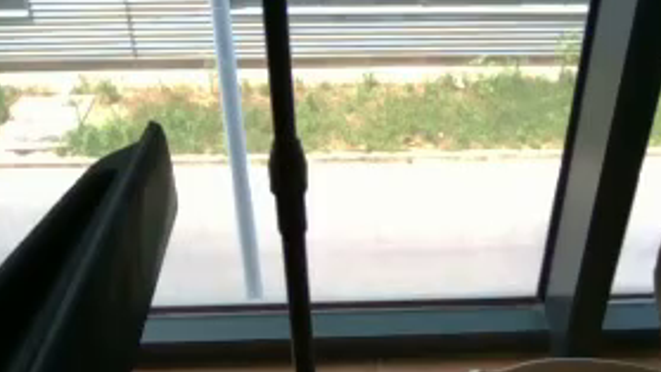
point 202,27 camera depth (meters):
1.3
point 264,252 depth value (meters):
1.6
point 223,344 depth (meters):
1.5
